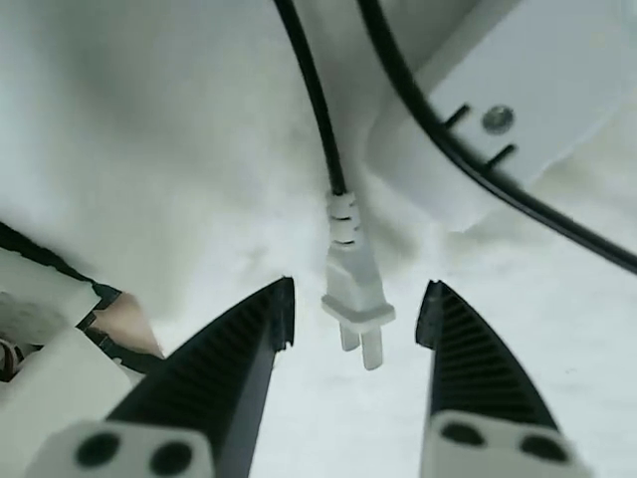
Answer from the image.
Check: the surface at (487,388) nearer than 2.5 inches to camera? no
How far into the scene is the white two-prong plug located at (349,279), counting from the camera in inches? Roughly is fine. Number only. 5
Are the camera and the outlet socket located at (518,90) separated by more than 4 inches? no
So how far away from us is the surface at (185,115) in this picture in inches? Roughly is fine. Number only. 5
